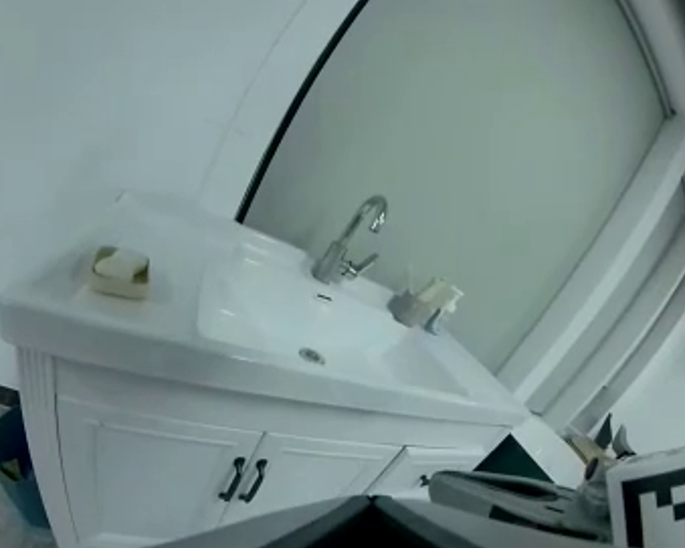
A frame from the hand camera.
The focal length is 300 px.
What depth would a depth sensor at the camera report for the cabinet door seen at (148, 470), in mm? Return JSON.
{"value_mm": 368}
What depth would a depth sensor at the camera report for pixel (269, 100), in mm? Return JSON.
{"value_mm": 688}
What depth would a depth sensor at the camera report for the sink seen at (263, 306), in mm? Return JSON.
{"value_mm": 668}
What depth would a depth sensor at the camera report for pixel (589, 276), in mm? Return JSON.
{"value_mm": 1404}
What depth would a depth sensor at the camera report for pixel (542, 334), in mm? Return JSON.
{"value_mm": 1486}
